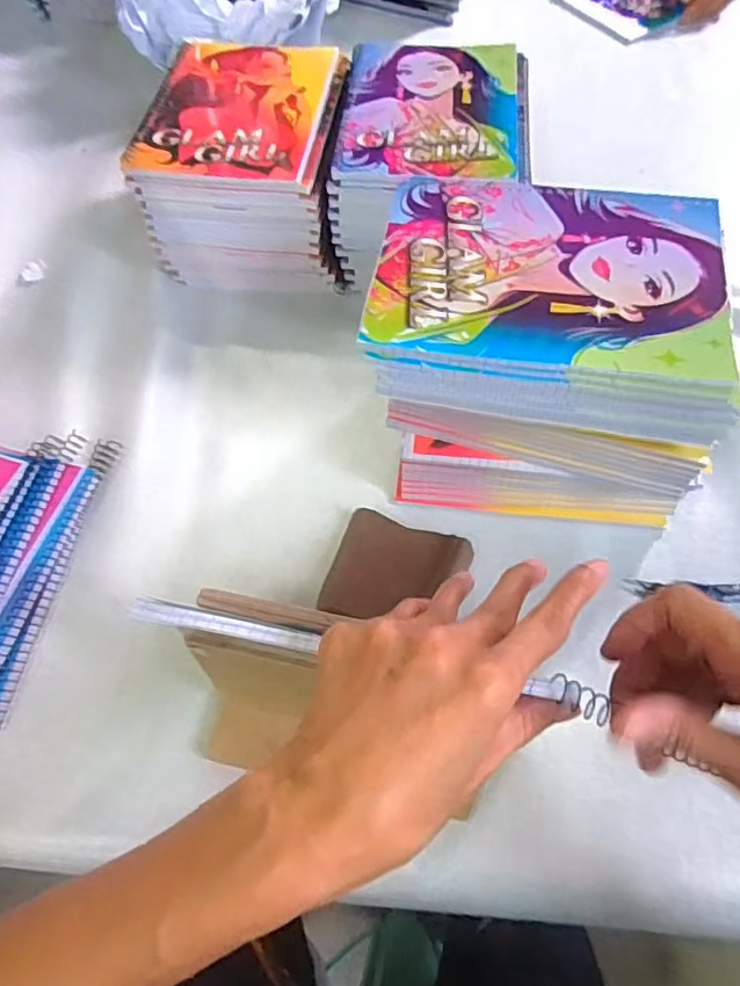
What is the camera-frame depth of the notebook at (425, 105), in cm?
55.4
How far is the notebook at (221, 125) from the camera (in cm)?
57.0
